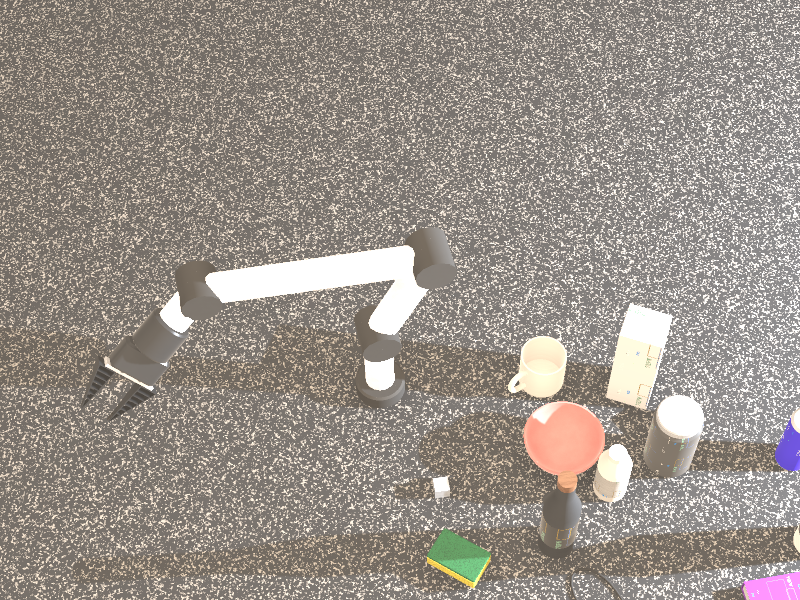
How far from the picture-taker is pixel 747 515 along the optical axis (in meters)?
2.30

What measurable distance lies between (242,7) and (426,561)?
4.405 feet

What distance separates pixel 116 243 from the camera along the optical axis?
8.642 feet

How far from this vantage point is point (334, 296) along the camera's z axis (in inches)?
100.68

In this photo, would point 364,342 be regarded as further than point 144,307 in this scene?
No

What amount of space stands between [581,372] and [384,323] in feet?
1.38

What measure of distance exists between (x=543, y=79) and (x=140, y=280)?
930 millimetres

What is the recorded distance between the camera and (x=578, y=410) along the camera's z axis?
2364 millimetres

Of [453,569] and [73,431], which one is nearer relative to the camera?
[453,569]

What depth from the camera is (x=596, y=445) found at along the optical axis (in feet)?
7.69

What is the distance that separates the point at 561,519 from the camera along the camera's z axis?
2.14 meters

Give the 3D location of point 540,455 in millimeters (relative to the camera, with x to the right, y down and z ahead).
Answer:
(241, 267, 2357)

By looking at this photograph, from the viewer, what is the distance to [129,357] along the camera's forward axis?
7.335 ft

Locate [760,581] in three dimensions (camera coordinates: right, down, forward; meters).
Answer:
(0.578, 0.451, 2.205)

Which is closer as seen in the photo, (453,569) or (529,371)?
(453,569)

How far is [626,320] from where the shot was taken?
2.27 meters

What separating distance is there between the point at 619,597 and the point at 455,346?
544 mm

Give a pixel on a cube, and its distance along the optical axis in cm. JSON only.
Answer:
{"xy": [441, 487], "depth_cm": 230.7}
